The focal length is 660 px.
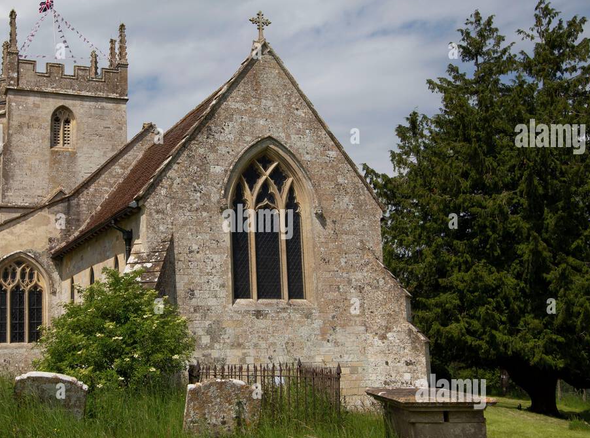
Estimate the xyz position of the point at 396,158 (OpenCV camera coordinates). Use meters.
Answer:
(4.27, -2.54, 28.48)

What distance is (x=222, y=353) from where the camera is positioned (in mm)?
14156

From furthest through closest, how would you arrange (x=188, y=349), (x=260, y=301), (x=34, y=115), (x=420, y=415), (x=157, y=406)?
(x=34, y=115), (x=260, y=301), (x=188, y=349), (x=157, y=406), (x=420, y=415)

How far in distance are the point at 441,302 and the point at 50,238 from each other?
13233 millimetres

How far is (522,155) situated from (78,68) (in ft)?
58.9

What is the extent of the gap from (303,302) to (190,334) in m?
3.06

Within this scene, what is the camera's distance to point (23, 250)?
2060 cm

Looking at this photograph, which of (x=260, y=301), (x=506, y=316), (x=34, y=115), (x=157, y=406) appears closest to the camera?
(x=157, y=406)

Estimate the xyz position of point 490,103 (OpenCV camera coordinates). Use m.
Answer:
(6.95, -4.11, 24.41)

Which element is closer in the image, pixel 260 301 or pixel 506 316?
pixel 260 301

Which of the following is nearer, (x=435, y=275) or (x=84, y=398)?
(x=84, y=398)

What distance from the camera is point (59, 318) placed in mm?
11962

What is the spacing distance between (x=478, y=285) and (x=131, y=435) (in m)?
16.8

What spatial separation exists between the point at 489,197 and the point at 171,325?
1537 centimetres

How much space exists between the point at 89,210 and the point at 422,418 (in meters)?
16.6

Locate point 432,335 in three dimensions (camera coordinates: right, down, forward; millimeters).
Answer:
(4704, 4001, 22972)

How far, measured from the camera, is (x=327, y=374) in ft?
35.7

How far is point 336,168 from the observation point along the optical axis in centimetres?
1669

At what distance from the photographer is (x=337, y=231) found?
16.2 meters

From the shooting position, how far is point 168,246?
14.2 meters

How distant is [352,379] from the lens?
15468 millimetres

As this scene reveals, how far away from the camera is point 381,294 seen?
16212mm

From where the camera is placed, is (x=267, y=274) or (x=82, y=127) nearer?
(x=267, y=274)
